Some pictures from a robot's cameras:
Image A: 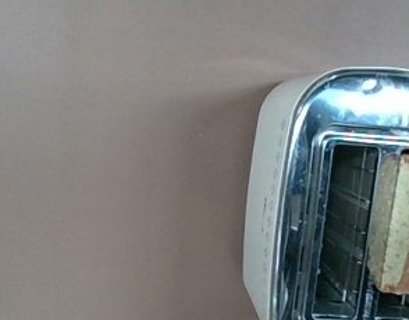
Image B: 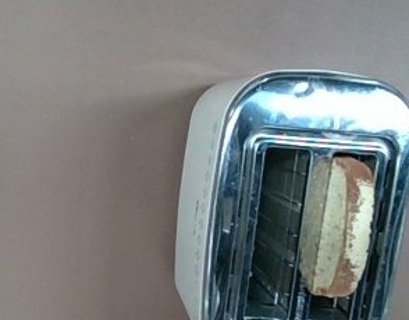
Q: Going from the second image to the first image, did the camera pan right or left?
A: Left
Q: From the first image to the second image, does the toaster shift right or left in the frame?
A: Left
